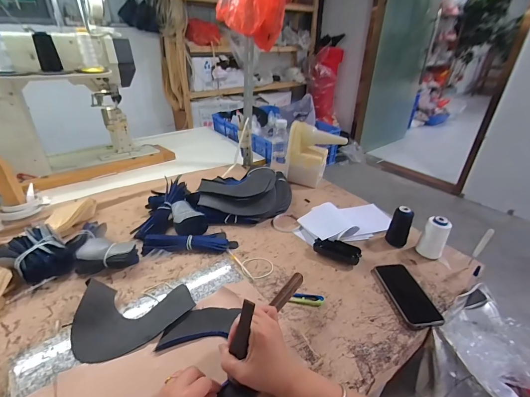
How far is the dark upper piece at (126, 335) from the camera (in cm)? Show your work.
Edges: (76, 309), (192, 308)
Actual span across the line of sight ≈ 20.4 cm
Span in the image = √((192 − 76)² + (309 − 308)²) = 116 px
Focal length ≈ 280 px
Depth = focal length × actual span / span in the image = 280 × 20.4 / 116 = 49.2 cm
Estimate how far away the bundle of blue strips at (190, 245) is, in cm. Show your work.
Edges: (142, 245), (237, 242)
Actual span across the line of sight ≈ 23.6 cm
Span in the image = √((237 − 142)² + (245 − 242)²) = 95 px
Depth = focal length × actual span / span in the image = 280 × 23.6 / 95 = 69.6 cm
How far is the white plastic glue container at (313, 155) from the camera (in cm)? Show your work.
Edges: (315, 127), (294, 183)
Actual span across the line of sight ≈ 20.7 cm
Span in the image = √((315 − 294)² + (183 − 127)²) = 60 px
Depth = focal length × actual span / span in the image = 280 × 20.7 / 60 = 96.6 cm
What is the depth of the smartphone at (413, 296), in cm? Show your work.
Edges: (384, 265), (429, 326)
Actual span across the line of sight ≈ 16.1 cm
Span in the image = √((429 − 384)² + (326 − 265)²) = 76 px
Depth = focal length × actual span / span in the image = 280 × 16.1 / 76 = 59.3 cm
